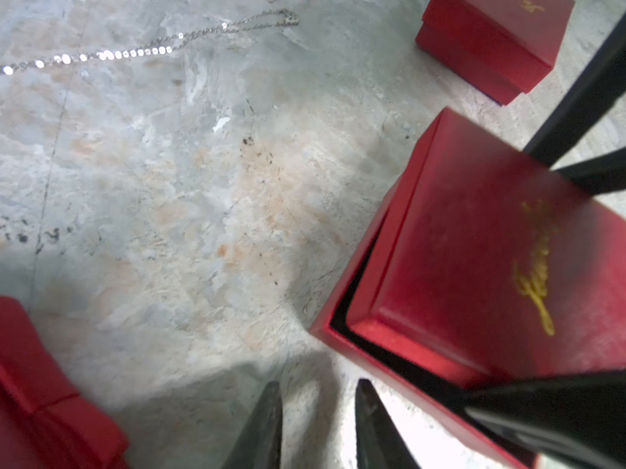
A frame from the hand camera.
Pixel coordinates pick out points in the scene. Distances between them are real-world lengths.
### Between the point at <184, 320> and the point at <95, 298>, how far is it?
0.034 m.

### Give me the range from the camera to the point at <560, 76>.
0.216 m.

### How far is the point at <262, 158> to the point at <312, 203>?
0.034 m.

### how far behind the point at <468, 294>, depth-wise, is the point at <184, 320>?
0.031 m.

